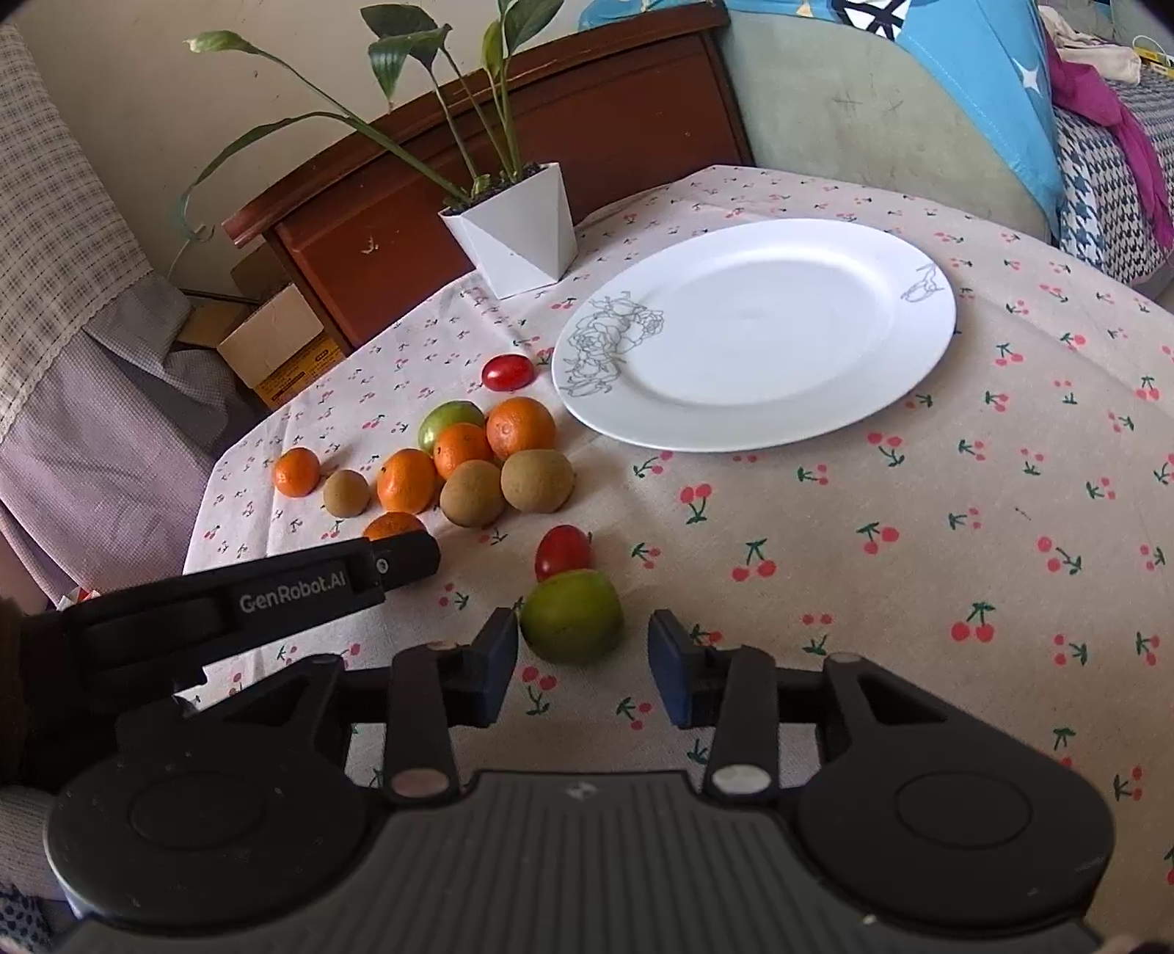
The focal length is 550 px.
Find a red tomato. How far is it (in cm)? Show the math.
Pixel: (564, 548)
Edge pixels: (536, 557), (590, 542)
Size in the image = sqrt((590 - 536)^2 + (557 - 542)^2) = 56 px
Real size ≈ 1.9 cm
Depth = focal length * real size / size in the image = 550 * 1.9 / 56 = 18.7 cm
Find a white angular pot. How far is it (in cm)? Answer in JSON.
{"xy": [519, 236], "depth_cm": 36.6}
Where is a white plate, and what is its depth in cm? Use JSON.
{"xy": [756, 336], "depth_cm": 24.4}
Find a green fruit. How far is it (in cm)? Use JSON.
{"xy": [572, 617], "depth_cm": 14.1}
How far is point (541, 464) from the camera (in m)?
0.216
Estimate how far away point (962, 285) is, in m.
0.216
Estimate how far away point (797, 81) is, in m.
0.350
